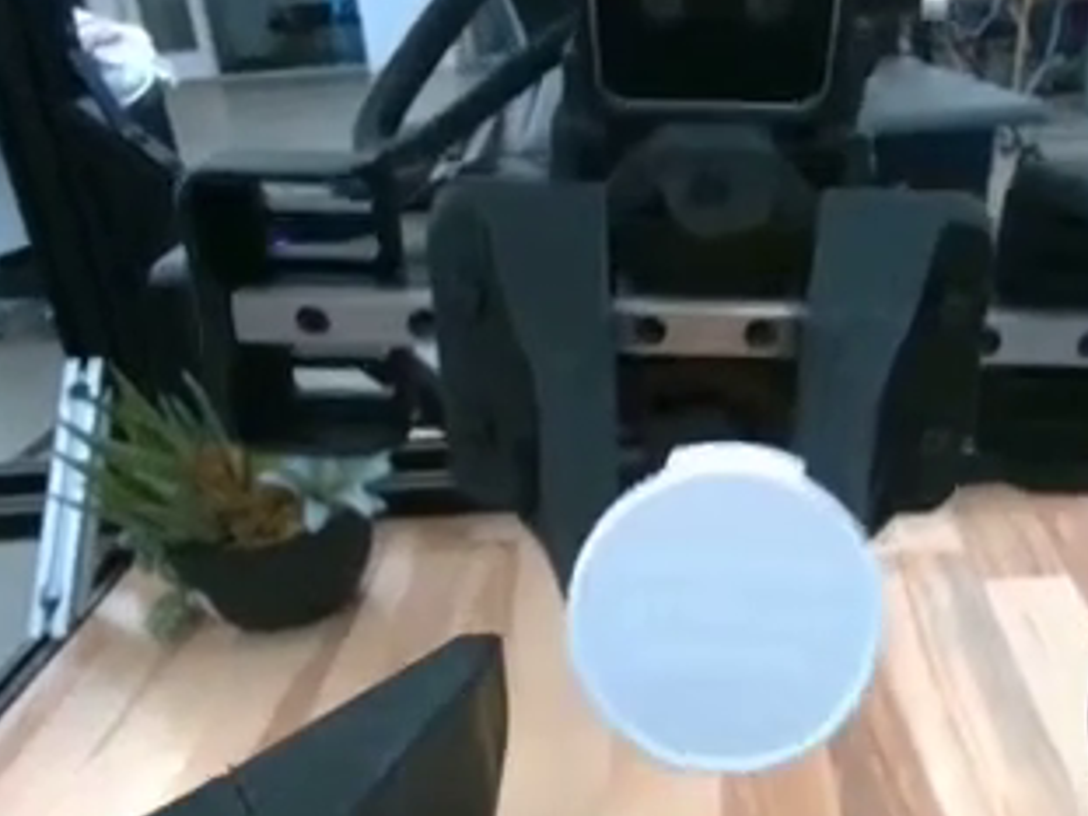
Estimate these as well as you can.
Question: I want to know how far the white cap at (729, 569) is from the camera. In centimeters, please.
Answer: 9.2

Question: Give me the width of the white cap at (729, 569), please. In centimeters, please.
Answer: 2.6

